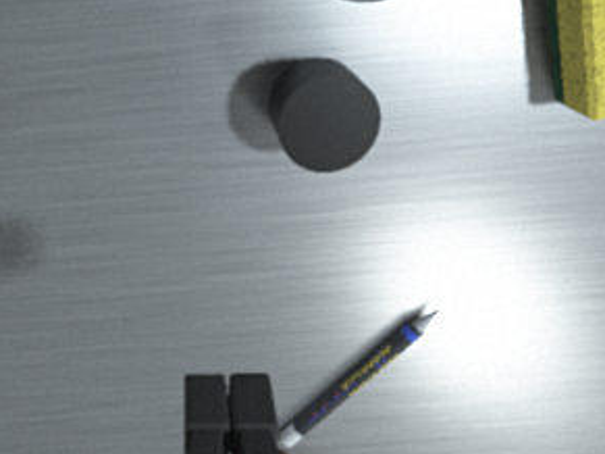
What depth would a depth sensor at the camera report for the cap at [323, 115] (millimetres)? Format: JSON
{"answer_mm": 222}
What depth would a depth sensor at the camera report for the pen at [358, 377] (millimetres)? Format: JSON
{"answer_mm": 305}
What depth would a depth sensor at the camera report for the spot at pixel [317, 130] (millimetres)? Format: JSON
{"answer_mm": 224}
